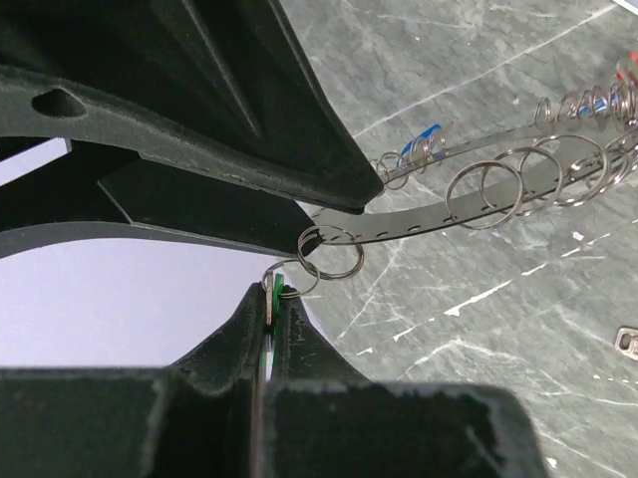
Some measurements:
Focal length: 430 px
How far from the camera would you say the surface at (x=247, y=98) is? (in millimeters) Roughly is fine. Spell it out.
one hundred eight millimetres
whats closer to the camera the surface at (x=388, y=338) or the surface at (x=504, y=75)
the surface at (x=504, y=75)
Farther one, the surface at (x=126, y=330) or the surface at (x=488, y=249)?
the surface at (x=126, y=330)
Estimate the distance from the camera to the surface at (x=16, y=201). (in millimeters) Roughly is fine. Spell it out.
one hundred twenty-seven millimetres
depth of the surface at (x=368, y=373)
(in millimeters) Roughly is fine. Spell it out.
six hundred fifty-seven millimetres
